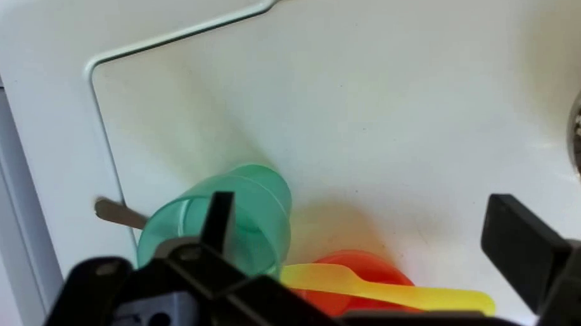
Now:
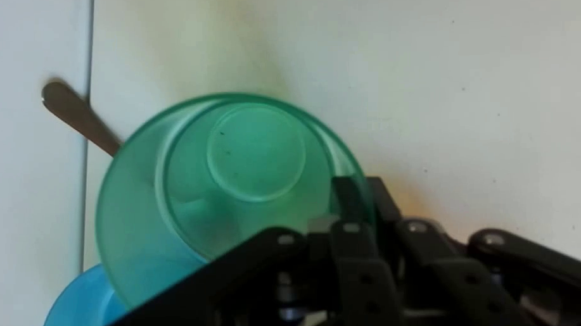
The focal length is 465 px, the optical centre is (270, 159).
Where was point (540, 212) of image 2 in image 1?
[445, 198]
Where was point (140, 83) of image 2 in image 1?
[152, 184]
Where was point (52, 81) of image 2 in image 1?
[99, 200]
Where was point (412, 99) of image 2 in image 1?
[330, 145]
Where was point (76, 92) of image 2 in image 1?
[115, 202]
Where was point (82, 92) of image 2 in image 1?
[119, 201]
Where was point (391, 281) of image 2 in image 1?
on the gripper
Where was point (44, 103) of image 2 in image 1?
[96, 214]
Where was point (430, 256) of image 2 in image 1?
on the gripper
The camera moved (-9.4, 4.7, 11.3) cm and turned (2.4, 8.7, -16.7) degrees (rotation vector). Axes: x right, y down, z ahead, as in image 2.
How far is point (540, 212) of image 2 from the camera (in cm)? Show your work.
Match in image 1: (445, 198)
Lens distortion: small
With the camera's turn undone = (445, 198) rotated by (-2.4, -8.7, 16.7) degrees = (350, 252)
Parallax in x = 350 - 540 = -190 px
Pixels from centre = 350 - 270 = 80 px
Depth = (focal length * move right - pixels from centre * move ahead) / parallax = (465 * (-9.4) - 80 * 11.3) / (-190) = (-4371 - 904) / (-190) = -5275 / (-190) = 27.8 cm
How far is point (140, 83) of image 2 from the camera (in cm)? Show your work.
Match in image 1: (152, 184)
Lens distortion: small
With the camera's turn undone = (152, 184) rotated by (-2.4, -8.7, 16.7) degrees = (69, 158)
Parallax in y = 158 - 83 = 75 px
Pixels from centre = 158 - 159 = -1 px
Depth = (focal length * move down - pixels from centre * move ahead) / parallax = (465 * 4.7 - (-1) * 11.3) / 75 = (2185.5 - (-11.3)) / 75 = 2196.8 / 75 = 29.3 cm
